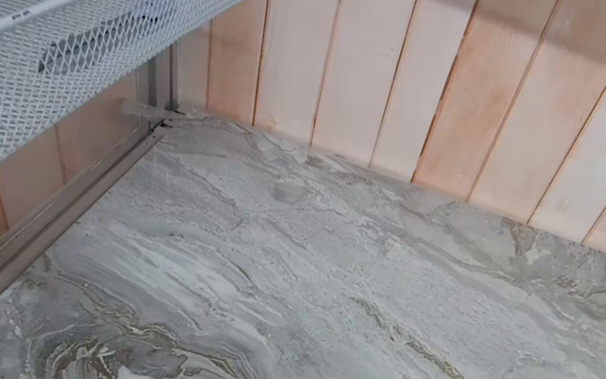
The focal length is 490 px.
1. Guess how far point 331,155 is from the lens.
52.2 cm or so.
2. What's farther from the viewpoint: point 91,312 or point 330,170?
Point 330,170 sits farther back.
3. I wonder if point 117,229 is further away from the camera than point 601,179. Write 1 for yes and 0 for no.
0
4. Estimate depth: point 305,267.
It's 38.3 cm away.
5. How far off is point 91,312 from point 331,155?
Around 28.5 cm, point to point.
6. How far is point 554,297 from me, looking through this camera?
40.9 cm or so.
